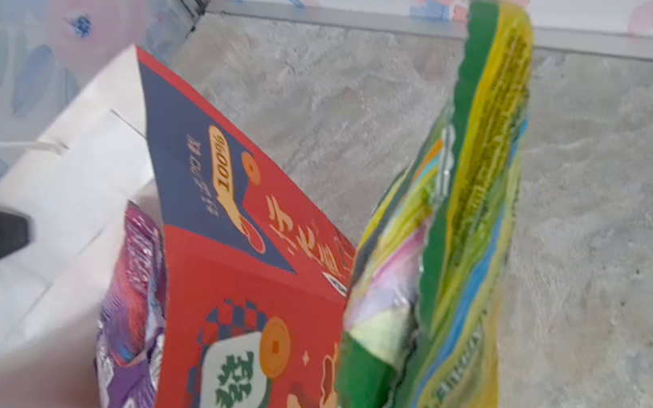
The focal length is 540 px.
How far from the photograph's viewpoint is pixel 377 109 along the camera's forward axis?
1.822 ft

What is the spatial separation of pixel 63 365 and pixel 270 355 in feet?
0.506

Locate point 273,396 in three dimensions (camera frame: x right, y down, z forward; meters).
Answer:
(-0.024, 0.086, 0.262)

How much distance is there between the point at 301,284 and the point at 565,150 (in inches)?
10.84

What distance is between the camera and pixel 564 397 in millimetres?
363

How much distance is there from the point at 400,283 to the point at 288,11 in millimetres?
677

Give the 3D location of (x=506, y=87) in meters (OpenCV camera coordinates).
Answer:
(0.030, -0.018, 0.086)

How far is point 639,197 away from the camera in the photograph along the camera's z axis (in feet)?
1.315

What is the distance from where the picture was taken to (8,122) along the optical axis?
2.205 ft

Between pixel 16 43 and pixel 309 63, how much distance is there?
33.9cm

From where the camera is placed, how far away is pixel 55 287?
0.321m

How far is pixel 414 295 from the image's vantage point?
82 mm

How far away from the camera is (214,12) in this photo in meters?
0.757

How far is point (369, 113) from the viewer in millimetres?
557

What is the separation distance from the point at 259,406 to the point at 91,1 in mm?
627

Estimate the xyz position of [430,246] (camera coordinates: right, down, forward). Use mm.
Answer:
(16, 6, 83)

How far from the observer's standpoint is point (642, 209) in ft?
1.299
